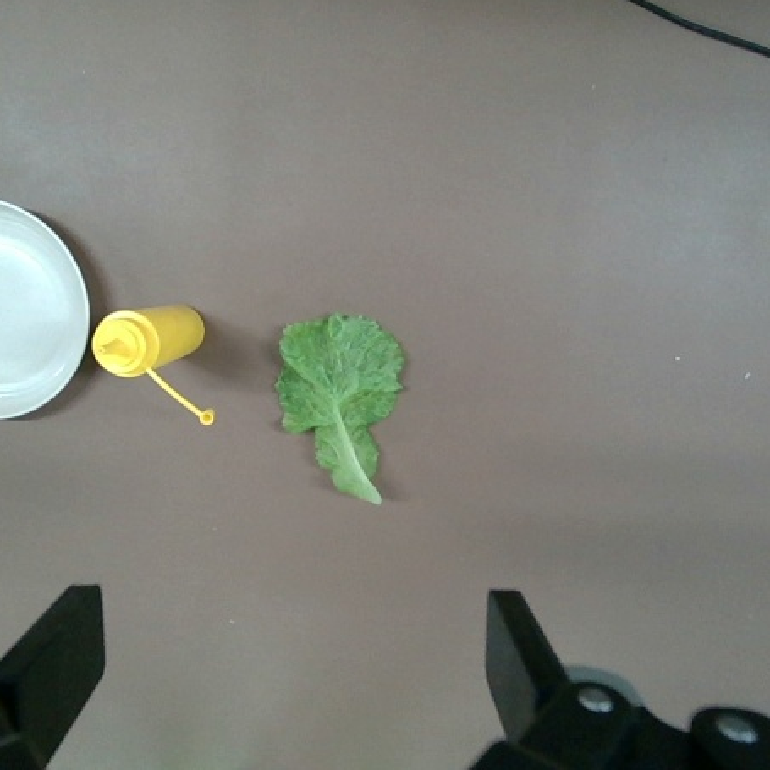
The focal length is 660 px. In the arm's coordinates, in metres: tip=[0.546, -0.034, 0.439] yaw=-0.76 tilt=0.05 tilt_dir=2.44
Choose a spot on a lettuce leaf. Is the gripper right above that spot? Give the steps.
Lettuce leaf: pixel (337, 385)
Going straight down, the gripper lands at: (350, 376)
Gap right in the picture ≈ -0.012 m
Gap up in the picture ≈ -0.006 m
Picture right, in the arm's axes = (cos(yaw), sin(yaw)) = (cos(-0.76), sin(-0.76)) = (0.725, -0.689)
Picture up, in the arm's axes = (-sin(yaw), cos(yaw)) = (0.689, 0.725)
Move = gap right * picture right + gap up * picture up = -0.012 * (0.725, -0.689) + (-0.006) * (0.689, 0.725) = (-0.013, 0.004) m
Target = tip + move = (0.546, -0.034) + (-0.013, 0.004) = (0.533, -0.030) m
Distance to move = sqrt((-0.013)^2 + 0.004^2) = 0.014 m
Lined up (within 0.02 m)? 0.014 < 0.02, so yes
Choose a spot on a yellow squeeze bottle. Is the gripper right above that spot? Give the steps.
Yellow squeeze bottle: pixel (134, 342)
Going straight down, the gripper lands at: (350, 376)
Gap right in the picture ≈ -0.150 m
Gap up in the picture ≈ 0.043 m
Picture right, in the arm's axes = (cos(yaw), sin(yaw)) = (cos(-0.76), sin(-0.76)) = (0.725, -0.689)
Picture up, in the arm's axes = (-sin(yaw), cos(yaw)) = (0.689, 0.725)
Move = gap right * picture right + gap up * picture up = -0.150 * (0.725, -0.689) + 0.043 * (0.689, 0.725) = (-0.079, 0.135) m
Target = tip + move = (0.546, -0.034) + (-0.079, 0.135) = (0.467, 0.101) m
Distance to move = sqrt((-0.079)^2 + 0.135^2) = 0.156 m
Lined up (within 0.02 m)? 0.156 >= 0.02, so no
